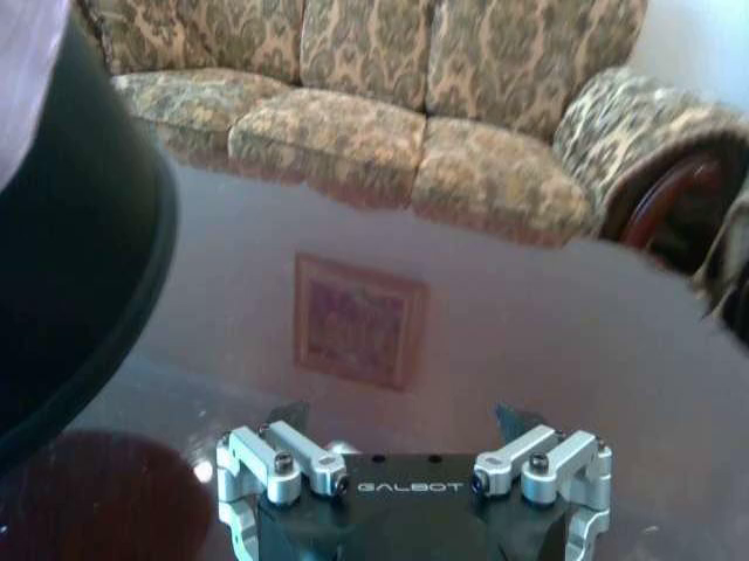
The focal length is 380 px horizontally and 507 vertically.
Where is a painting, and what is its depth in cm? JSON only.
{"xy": [357, 316], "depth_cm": 48.0}
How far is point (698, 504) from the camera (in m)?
0.349
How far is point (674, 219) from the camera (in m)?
1.049
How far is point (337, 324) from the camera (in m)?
0.465
